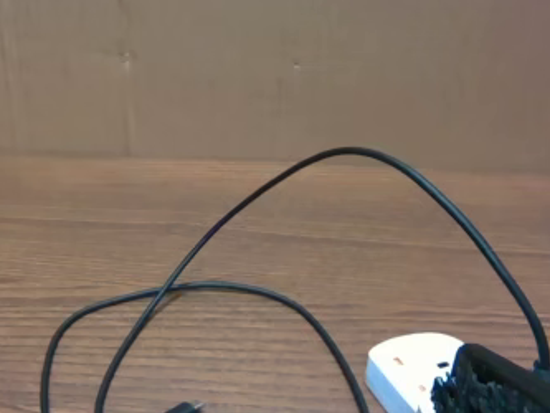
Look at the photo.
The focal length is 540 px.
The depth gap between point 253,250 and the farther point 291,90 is 0.13 m.
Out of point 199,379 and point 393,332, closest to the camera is point 199,379.
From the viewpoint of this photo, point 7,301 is 0.38 m away.
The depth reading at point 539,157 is 0.63 m.
